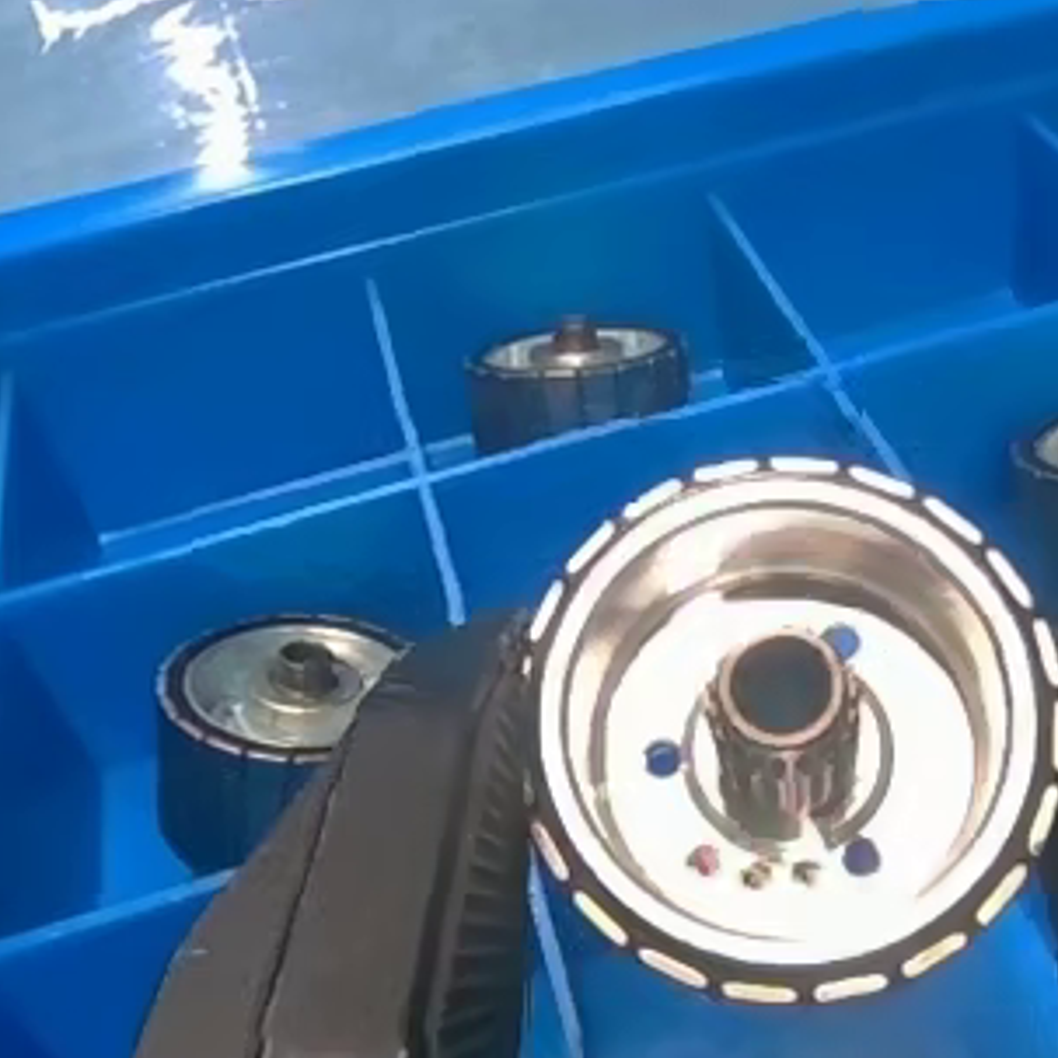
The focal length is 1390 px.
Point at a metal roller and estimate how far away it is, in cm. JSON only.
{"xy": [787, 724], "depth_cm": 8.7}
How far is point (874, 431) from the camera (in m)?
0.174
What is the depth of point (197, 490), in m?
0.206
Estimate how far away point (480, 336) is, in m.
0.204
